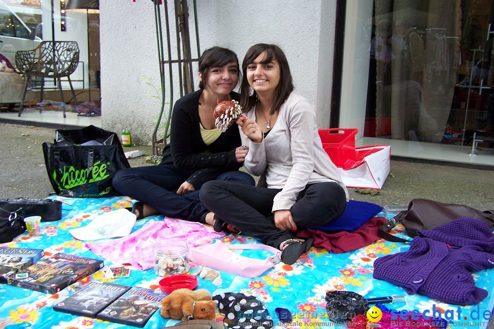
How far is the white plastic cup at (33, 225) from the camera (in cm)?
297.9
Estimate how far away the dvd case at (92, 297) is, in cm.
212.3
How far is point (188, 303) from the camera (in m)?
1.981
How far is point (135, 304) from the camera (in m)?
2.059
